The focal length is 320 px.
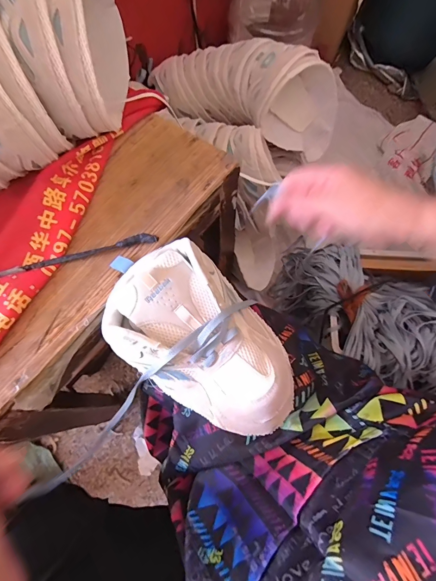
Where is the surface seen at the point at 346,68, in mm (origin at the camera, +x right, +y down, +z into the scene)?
(424, -733, 1057)

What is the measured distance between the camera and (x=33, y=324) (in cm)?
34.7

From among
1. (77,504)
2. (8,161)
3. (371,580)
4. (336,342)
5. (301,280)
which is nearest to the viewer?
(371,580)

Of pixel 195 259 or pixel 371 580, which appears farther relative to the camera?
pixel 195 259

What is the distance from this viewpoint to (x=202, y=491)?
0.37 meters

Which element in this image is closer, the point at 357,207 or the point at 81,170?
the point at 357,207

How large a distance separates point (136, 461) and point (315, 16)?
3.973 feet

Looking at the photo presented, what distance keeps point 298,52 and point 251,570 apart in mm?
736

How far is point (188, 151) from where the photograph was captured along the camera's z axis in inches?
16.55

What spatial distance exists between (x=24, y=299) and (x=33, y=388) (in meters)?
0.09

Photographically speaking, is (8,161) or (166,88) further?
(166,88)

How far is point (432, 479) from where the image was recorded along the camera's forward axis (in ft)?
0.58

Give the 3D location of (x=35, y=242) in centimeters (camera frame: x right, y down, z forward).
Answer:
(-21.0, -5.5, 37.0)

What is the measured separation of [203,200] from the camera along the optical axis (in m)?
0.40

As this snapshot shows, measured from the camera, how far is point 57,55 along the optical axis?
0.30 metres

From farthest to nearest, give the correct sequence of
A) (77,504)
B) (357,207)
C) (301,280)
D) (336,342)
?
1. (301,280)
2. (336,342)
3. (77,504)
4. (357,207)

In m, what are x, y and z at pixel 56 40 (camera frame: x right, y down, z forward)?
(-0.149, -0.231, 0.295)

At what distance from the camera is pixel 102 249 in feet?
1.20

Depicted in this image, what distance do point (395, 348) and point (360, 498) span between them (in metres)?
0.48

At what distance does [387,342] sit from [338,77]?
35.15 inches

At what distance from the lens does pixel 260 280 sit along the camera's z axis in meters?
0.70

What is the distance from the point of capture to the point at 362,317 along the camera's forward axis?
2.116 ft

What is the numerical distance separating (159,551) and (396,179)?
3.300ft
